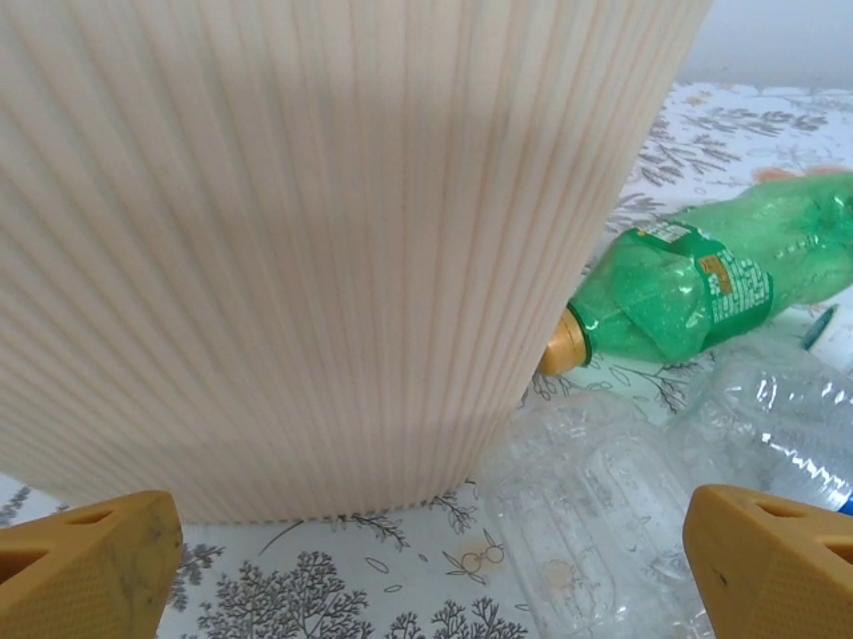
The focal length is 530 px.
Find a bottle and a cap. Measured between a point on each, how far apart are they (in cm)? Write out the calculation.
Bottle: pixel (691, 280), depth: about 20.5 cm
Cap: pixel (567, 352), depth: about 21.5 cm
Gap across the image: about 5.4 cm
Depth gap = 21.5 - 20.5 = 1.0 cm
Total distance = sqrt(gap across the image^2 + depth gap^2) = sqrt(5.4^2 + 1.0^2) = 5.5 cm
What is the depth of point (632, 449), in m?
0.213
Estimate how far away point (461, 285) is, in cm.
10.2
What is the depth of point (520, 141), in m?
0.079
